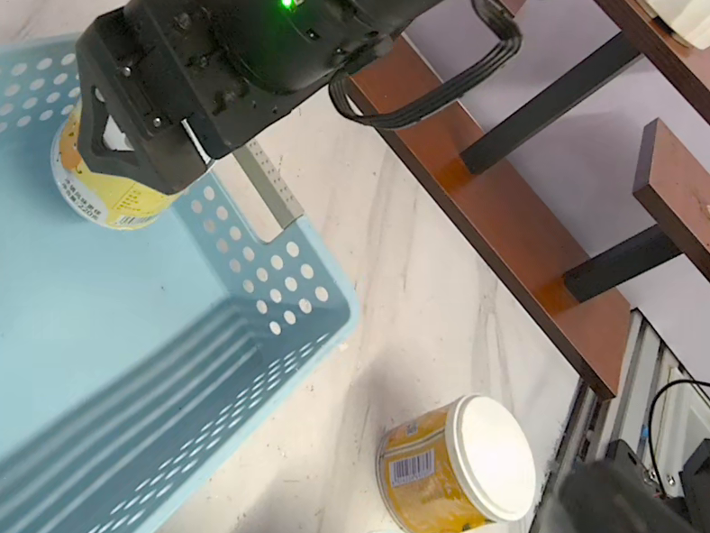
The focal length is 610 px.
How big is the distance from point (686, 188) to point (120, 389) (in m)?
0.502

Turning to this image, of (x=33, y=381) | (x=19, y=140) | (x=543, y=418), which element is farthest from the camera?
(x=543, y=418)

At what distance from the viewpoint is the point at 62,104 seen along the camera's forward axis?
0.342m

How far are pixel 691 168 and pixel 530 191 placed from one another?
0.536 feet

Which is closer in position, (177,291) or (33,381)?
(33,381)

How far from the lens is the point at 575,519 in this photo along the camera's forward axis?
4.42 inches

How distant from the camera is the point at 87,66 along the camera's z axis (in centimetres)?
21.1

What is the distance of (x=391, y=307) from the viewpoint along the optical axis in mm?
512

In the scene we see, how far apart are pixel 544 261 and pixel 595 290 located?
0.054 m

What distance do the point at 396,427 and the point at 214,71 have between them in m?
0.295

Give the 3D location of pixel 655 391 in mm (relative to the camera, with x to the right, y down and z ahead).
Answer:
(314, 115, 729)

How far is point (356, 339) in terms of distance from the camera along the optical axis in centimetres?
47.0

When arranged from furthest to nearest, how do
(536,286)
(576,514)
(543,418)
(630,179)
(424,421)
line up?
(630,179)
(536,286)
(543,418)
(424,421)
(576,514)

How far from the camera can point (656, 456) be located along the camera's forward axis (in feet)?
2.191

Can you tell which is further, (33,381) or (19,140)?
(19,140)

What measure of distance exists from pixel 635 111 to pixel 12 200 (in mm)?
625

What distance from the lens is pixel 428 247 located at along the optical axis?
580mm

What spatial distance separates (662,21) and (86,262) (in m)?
0.462

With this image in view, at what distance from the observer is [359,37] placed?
20.0 centimetres

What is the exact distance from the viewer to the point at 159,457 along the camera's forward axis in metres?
0.330

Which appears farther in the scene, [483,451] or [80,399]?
[483,451]

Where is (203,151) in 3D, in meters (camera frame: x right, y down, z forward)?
(-0.062, -0.044, 0.238)

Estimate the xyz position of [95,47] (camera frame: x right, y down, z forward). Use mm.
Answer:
(-97, -76, 207)
